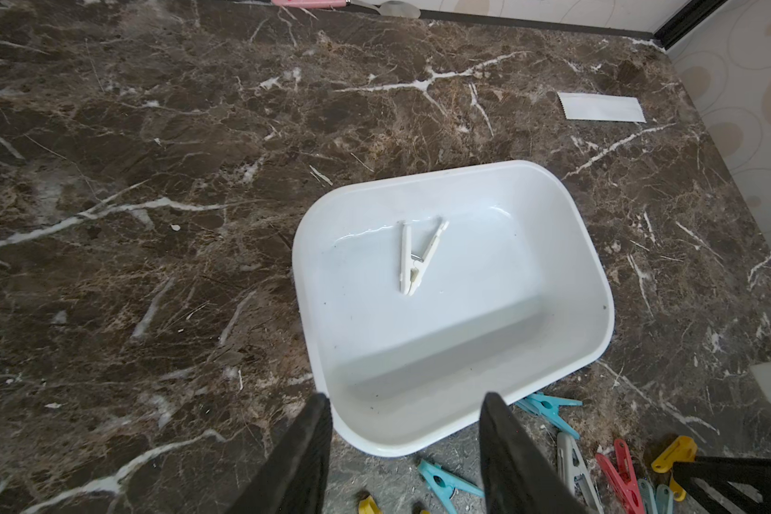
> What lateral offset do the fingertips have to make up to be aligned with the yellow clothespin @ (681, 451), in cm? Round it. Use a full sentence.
Lining my fingers up with the yellow clothespin @ (681, 451) takes a sideways move of 27 cm right.
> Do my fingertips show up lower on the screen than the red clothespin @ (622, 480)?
No.
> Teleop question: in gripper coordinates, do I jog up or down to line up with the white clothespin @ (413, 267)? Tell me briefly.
The gripper should go down.
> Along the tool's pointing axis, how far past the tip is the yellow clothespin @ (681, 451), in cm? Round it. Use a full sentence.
The approach depth from the fingertips to the yellow clothespin @ (681, 451) is about 12 cm.
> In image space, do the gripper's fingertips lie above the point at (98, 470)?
Yes.
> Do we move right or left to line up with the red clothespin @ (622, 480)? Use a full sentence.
With respect to the fingers, the red clothespin @ (622, 480) is located on the right.
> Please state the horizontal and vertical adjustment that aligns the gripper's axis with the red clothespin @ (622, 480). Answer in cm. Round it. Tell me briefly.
The gripper should go 20 cm right and 22 cm down.
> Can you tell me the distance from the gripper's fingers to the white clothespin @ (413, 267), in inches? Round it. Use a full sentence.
The Euclidean distance from the gripper fingertips to the white clothespin @ (413, 267) is 7 in.
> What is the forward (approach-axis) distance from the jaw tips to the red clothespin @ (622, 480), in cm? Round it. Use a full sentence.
To be level with the red clothespin @ (622, 480), the gripper must still advance 9 cm.
